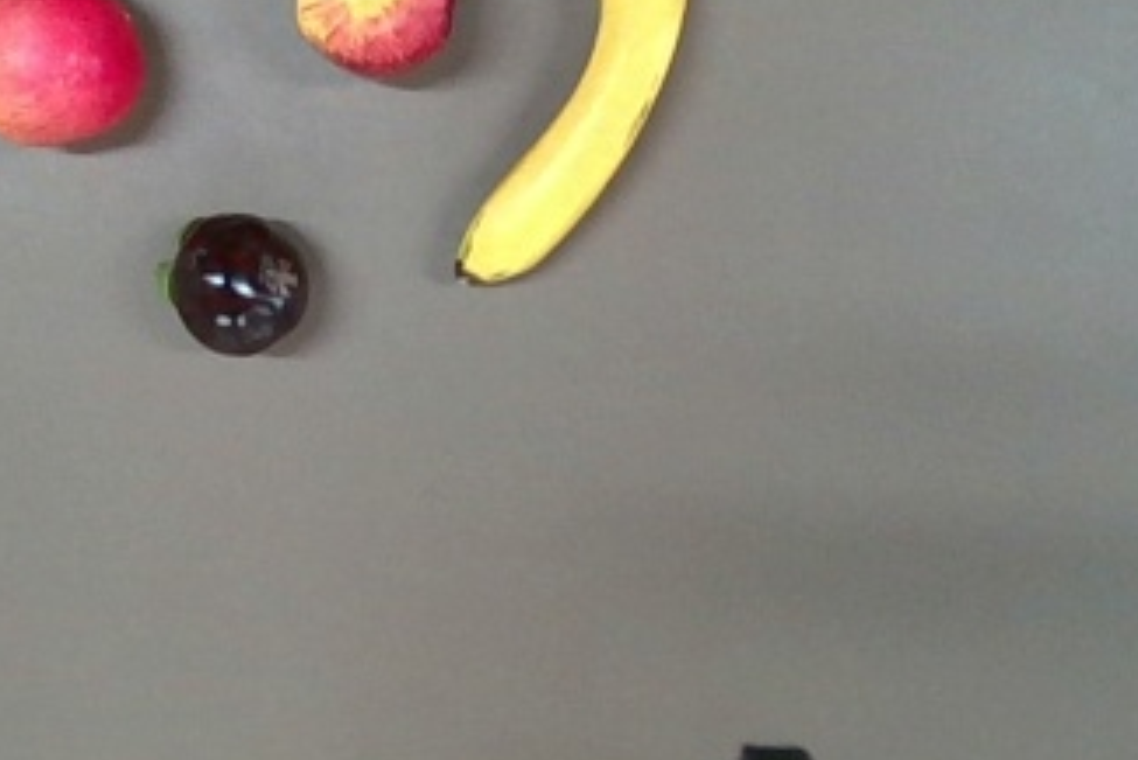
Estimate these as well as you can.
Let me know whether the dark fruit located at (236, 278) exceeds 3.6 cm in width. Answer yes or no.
yes
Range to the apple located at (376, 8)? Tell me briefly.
I'd estimate 54.0 cm.
